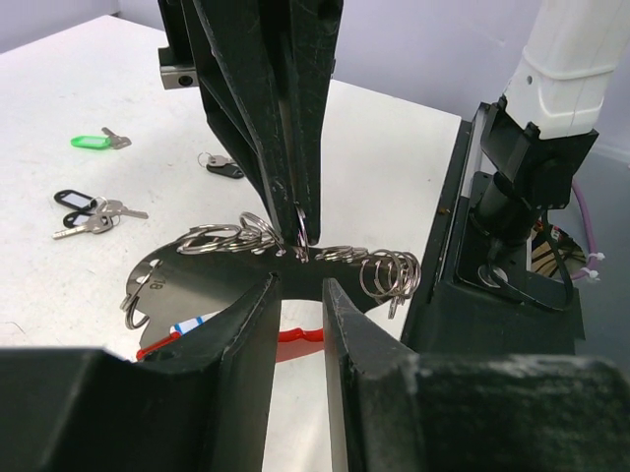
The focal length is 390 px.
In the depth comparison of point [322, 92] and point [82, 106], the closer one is point [322, 92].
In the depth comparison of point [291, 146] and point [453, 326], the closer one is point [291, 146].
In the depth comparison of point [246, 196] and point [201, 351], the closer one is point [201, 351].
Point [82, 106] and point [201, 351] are fifty-seven centimetres apart.
